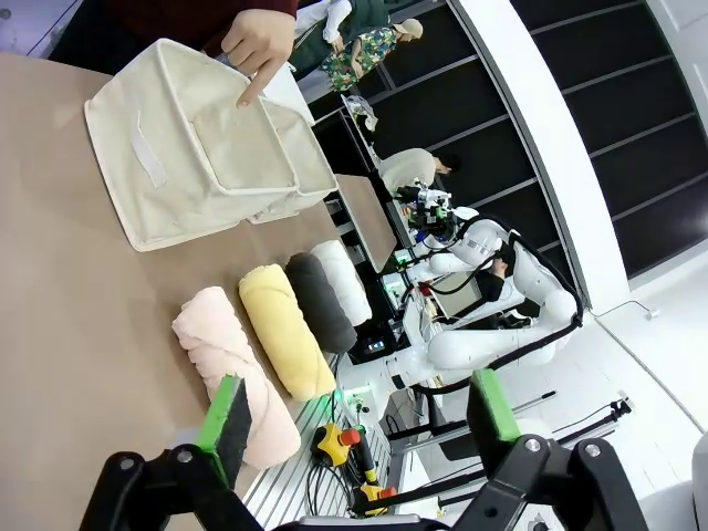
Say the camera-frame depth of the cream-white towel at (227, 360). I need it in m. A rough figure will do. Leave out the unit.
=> 0.42
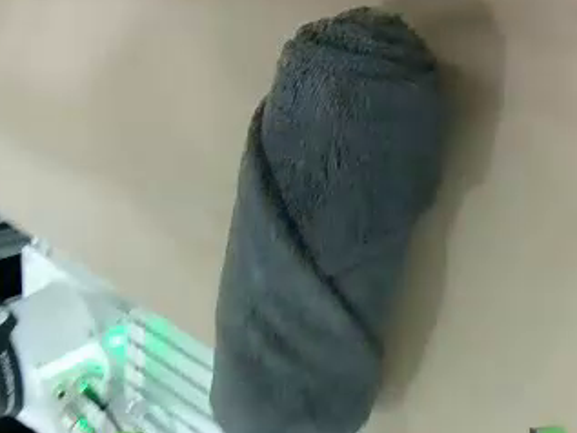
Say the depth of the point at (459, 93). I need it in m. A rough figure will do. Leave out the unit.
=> 0.28
